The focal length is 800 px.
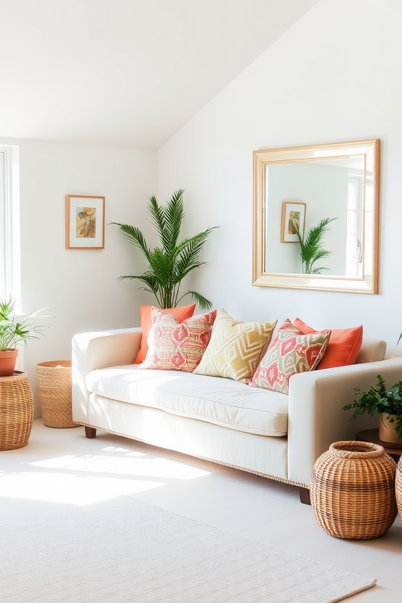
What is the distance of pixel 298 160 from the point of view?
17.7 feet

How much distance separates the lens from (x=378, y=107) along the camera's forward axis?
195 inches

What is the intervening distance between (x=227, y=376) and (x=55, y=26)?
234cm

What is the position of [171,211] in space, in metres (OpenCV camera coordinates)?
(-0.23, -0.70, 6.27)

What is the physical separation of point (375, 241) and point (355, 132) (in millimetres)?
728

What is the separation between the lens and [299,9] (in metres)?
5.28

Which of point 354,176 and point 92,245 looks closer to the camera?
point 354,176

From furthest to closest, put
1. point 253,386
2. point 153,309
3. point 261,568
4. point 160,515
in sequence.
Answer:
point 153,309, point 253,386, point 160,515, point 261,568

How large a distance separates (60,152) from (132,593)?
12.3 feet

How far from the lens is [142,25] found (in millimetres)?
4972

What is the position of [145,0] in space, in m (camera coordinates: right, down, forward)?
(-0.33, -1.81, 4.77)

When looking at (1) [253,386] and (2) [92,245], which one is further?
(2) [92,245]

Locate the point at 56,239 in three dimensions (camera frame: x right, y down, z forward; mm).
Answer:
(-1081, -465, 5959)

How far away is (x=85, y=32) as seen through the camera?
4832 mm

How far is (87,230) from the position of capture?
6.12 metres

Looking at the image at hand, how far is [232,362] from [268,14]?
2.30 metres

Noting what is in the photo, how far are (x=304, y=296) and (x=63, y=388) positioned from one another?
1808mm

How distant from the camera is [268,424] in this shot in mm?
4125

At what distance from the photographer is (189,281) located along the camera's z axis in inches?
250

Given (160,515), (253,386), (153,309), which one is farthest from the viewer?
(153,309)

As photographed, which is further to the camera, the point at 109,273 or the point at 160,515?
the point at 109,273

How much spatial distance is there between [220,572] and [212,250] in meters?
3.26

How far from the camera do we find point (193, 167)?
624 centimetres
